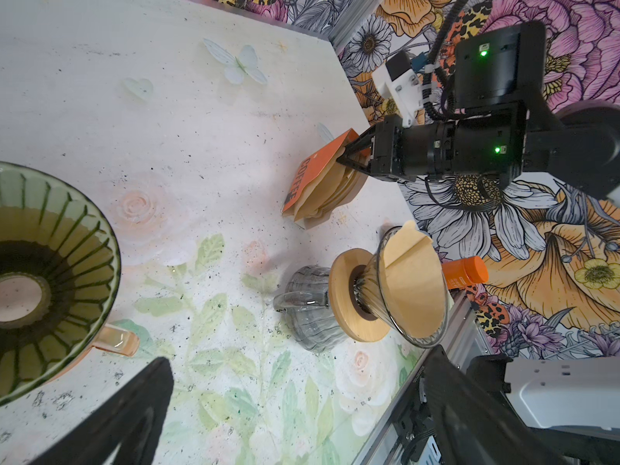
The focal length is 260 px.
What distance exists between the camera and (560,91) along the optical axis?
0.489 m

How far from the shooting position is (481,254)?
654 mm

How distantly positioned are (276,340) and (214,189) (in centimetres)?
20.4

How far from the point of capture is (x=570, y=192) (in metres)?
0.520

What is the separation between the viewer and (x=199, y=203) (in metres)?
0.331

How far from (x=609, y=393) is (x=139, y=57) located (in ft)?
2.202

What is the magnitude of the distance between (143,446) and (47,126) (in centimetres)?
32.5

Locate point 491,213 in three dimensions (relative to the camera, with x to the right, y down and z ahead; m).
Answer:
(0.416, -0.042, 0.617)

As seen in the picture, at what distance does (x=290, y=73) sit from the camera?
53.8 centimetres

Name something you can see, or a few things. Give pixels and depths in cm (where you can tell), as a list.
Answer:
- fluted green dripper (58, 225): 14.0 cm
- wooden collar (344, 294): 28.8 cm
- orange card pack (314, 173): 39.6 cm
- ribbed carafe (308, 310): 31.3 cm
- glass dripper (370, 288)

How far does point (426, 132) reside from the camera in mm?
300

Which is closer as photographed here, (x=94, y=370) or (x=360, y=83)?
(x=94, y=370)

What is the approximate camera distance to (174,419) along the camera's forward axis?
0.252m

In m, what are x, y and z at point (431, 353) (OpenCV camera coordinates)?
(0.229, 0.215, 0.514)

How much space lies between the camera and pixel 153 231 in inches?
11.33

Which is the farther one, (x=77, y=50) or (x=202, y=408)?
(x=77, y=50)

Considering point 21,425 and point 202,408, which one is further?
point 202,408

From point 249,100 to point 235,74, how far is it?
0.161 feet
